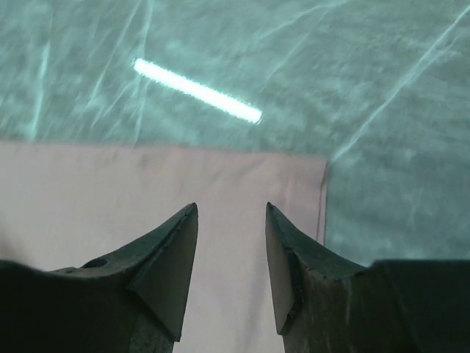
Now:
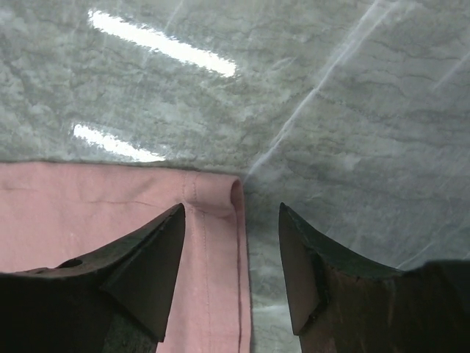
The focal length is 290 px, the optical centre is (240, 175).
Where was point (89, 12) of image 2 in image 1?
[235, 47]
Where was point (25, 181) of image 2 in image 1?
[157, 160]
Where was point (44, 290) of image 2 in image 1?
on the gripper
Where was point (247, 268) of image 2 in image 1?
[323, 238]
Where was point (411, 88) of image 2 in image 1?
[454, 106]
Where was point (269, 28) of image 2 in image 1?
[358, 63]
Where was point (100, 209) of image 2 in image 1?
[212, 185]
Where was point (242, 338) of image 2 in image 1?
hidden
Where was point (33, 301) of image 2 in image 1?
on the gripper
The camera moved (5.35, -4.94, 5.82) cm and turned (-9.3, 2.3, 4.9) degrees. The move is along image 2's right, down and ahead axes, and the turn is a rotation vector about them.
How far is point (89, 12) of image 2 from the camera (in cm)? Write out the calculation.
In image 1: (235, 47)
Lens distortion: small
Without the rotation = (235, 47) rotated by (9.3, -2.3, -4.9) degrees = (208, -13)
Disparity in x = 208 - 89 = 119 px
Pixels from centre = 208 - 240 = -32 px
Depth = (focal length · move right - pixels from centre · move ahead) / disparity = (290 · 5.35 - (-32) · 5.82) / 119 = (1551.5 - (-186.24)) / 119 = 1737.74 / 119 = 14.6 cm
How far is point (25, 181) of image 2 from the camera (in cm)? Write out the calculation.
In image 1: (157, 160)
Lens distortion: small
Without the rotation = (157, 160) rotated by (9.3, -2.3, -4.9) degrees = (139, 120)
Disparity in x = 139 - 25 = 114 px
Pixels from centre = 139 - 240 = -101 px
Depth = (focal length · move right - pixels from centre · move ahead) / disparity = (290 · 5.35 - (-101) · 5.82) / 114 = (1551.5 - (-587.82)) / 114 = 2139.32 / 114 = 18.8 cm
